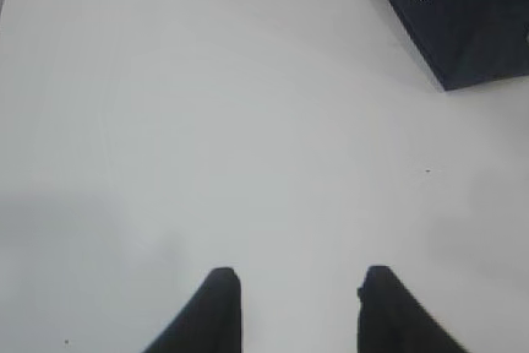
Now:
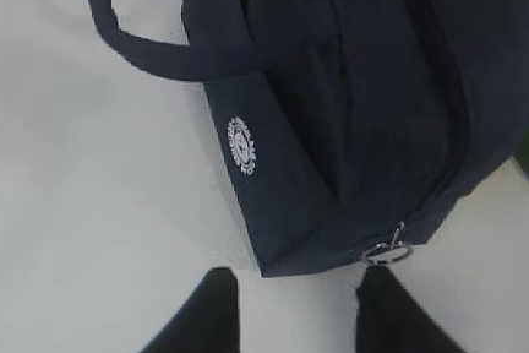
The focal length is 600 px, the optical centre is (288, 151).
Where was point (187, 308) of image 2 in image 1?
on the gripper
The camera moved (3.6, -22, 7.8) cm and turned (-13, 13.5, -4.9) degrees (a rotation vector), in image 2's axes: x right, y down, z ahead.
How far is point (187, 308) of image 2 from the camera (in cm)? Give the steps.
In image 1: it moves with the camera, so can't triangulate
Depth by eye ≈ 9.7 cm
